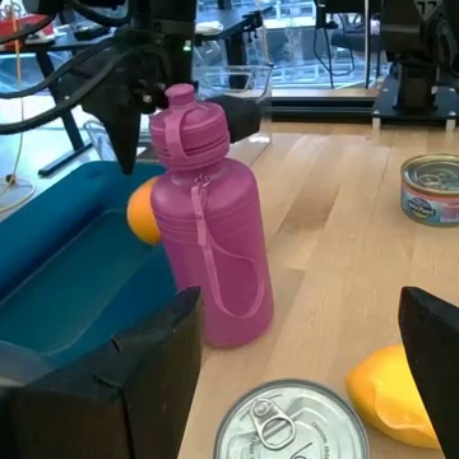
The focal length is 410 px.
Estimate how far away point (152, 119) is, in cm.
24.5
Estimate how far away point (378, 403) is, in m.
0.238
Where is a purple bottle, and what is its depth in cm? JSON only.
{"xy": [213, 211], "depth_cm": 25.5}
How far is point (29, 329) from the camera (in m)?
0.366
